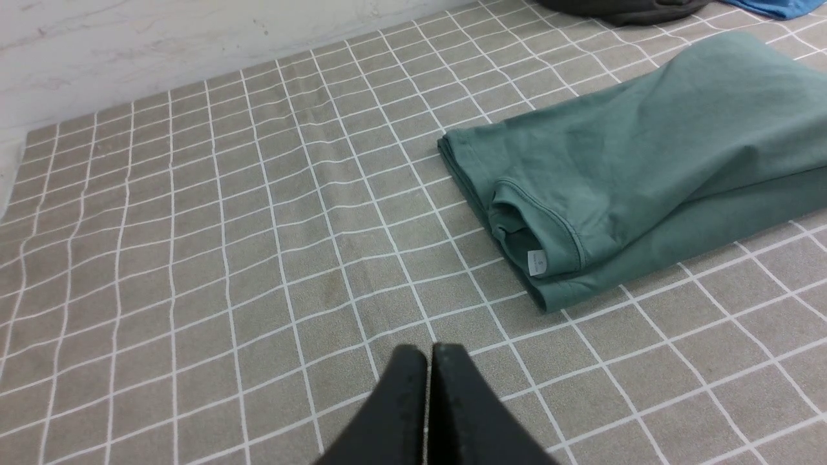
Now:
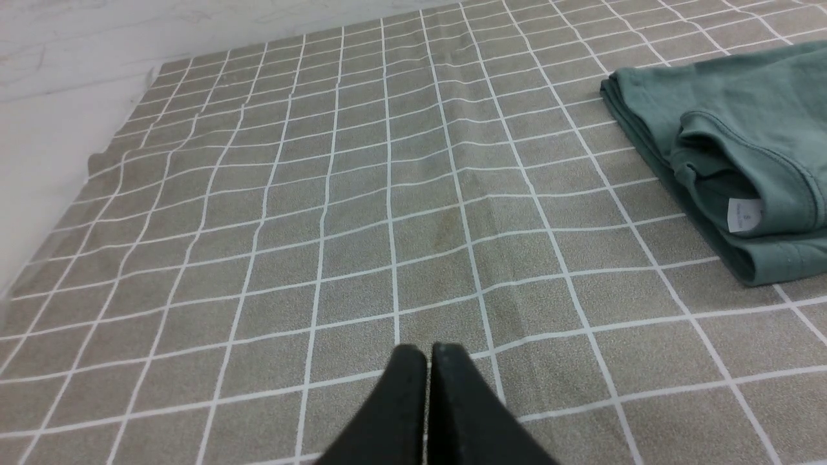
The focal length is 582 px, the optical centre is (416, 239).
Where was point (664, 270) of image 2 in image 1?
[491, 305]
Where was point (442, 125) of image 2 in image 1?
[316, 189]
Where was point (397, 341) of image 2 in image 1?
[308, 391]
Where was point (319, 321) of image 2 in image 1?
[244, 386]
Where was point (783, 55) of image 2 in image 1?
[567, 110]
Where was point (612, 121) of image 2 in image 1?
[449, 177]
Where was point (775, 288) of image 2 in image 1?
[562, 311]
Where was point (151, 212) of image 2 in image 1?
[67, 304]
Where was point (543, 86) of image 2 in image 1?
[393, 143]
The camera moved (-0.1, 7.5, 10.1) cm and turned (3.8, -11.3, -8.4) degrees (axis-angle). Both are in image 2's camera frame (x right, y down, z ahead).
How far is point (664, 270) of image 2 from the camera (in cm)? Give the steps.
Match in image 1: (491, 305)
Lens distortion: small
Corrected for the turn = (491, 305) rotated by (-3.8, 11.3, 8.4) degrees = (599, 368)
Shift in y = 368 − 270 = 98 px
Pixels from centre = 368 − 239 = 129 px
Depth = (focal length × move down − pixels from centre × move ahead) / shift = (582 × 7.5 − 129 × 10.1) / 98 = (4365 − 1302.9) / 98 = 3062.1 / 98 = 31.2 cm
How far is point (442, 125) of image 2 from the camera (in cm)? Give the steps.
Match in image 1: (316, 189)
Lens distortion: small
Corrected for the turn = (316, 189) rotated by (-3.8, 11.3, 8.4) degrees = (437, 223)
Shift in y = 223 − 125 = 98 px
Pixels from centre = 223 − 239 = -16 px
Depth = (focal length × move down − pixels from centre × move ahead) / shift = (582 × 7.5 − (-16) × 10.1) / 98 = (4365 − (-161.6)) / 98 = 4526.6 / 98 = 46.2 cm
